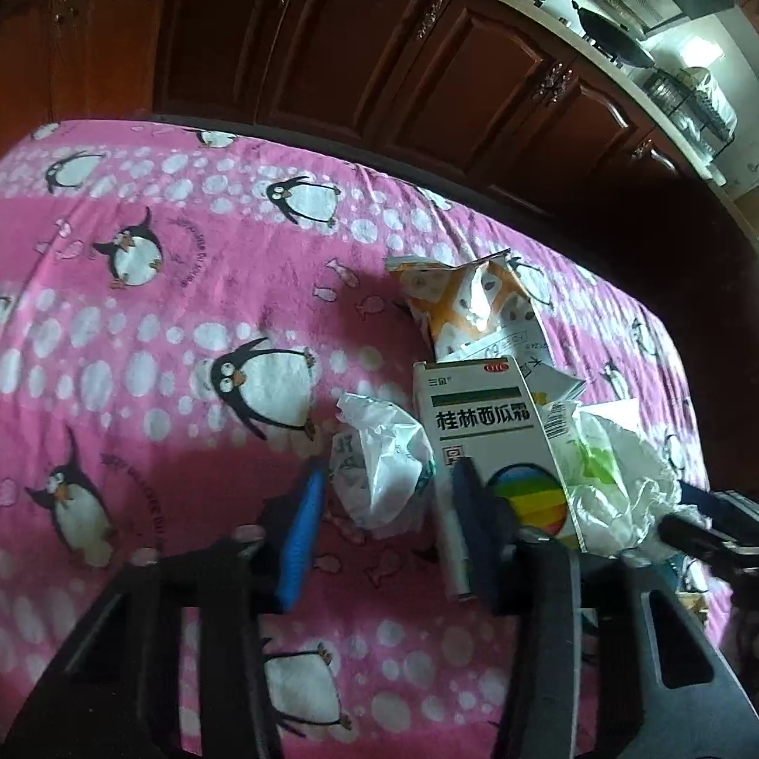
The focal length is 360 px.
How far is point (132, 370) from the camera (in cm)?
13.9
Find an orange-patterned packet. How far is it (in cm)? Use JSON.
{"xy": [470, 298], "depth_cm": 18.9}
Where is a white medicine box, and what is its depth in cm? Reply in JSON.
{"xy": [487, 421], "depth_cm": 14.1}
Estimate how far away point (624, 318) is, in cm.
33.6
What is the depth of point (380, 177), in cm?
26.0
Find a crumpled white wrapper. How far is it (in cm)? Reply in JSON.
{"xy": [379, 462], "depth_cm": 11.8}
